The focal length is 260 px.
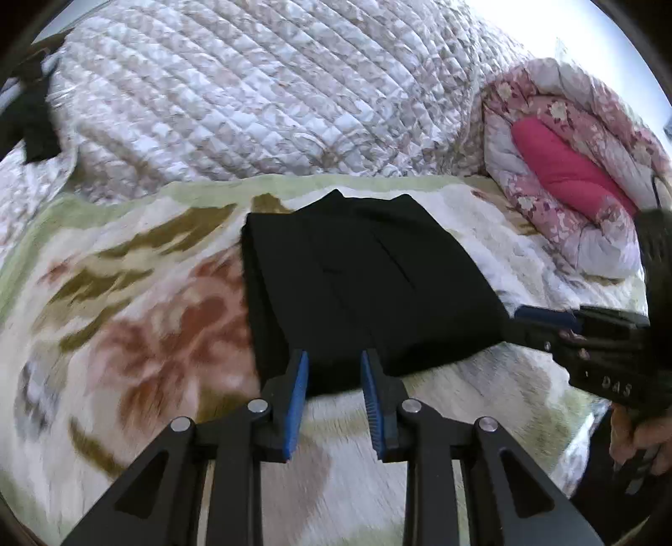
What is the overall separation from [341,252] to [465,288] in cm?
11.5

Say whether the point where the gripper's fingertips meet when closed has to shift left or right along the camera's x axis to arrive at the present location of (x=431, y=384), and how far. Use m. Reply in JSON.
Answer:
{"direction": "right", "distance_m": 0.073}

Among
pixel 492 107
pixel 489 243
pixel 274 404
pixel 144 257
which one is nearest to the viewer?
pixel 274 404

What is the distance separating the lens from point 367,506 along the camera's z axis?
0.110 metres

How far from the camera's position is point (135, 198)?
0.334 meters

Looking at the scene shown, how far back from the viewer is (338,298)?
0.185 m

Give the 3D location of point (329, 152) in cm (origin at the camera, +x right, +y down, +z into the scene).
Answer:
(-0.4, -22.9, 39.4)

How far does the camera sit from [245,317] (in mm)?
194

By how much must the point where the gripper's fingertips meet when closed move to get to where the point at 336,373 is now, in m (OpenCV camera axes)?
(0.003, 0.015, 0.016)

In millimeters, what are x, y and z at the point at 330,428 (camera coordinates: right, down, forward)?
(-1, 88, 145)

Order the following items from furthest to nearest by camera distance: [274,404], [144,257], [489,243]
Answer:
[489,243]
[144,257]
[274,404]

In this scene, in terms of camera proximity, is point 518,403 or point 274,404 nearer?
point 274,404

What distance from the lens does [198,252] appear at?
0.256 m

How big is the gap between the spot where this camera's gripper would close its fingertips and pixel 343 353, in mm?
14

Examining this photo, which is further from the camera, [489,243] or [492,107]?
[492,107]

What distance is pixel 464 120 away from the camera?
1.328 ft

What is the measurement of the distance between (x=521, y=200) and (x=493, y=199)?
66mm

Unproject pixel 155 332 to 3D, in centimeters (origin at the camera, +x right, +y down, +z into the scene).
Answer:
(-15.5, 3.9, 18.6)

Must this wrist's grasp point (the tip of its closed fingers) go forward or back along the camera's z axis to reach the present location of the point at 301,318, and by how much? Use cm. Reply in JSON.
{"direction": "forward", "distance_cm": 3.5}

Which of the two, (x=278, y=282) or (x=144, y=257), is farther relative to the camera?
(x=144, y=257)

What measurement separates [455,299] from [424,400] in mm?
85

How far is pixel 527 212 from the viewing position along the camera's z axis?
1.287 feet

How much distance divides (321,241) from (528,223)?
439 mm

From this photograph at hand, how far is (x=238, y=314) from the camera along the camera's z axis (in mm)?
195

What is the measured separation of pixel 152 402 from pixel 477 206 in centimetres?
48.2

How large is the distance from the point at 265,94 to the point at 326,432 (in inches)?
17.74

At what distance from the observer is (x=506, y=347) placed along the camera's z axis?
19.8 cm
